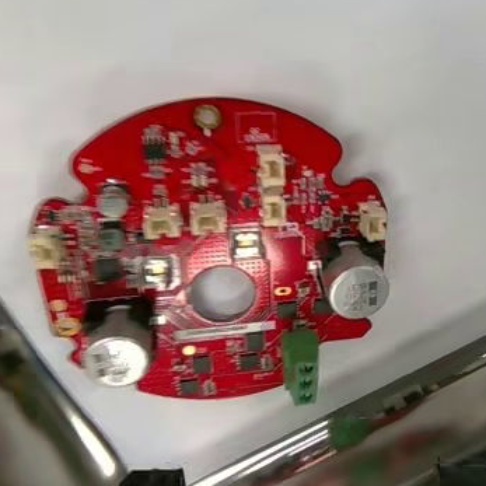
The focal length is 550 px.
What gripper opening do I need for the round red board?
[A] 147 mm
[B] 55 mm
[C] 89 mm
[C]
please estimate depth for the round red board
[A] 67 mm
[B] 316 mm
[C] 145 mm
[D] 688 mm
[C]
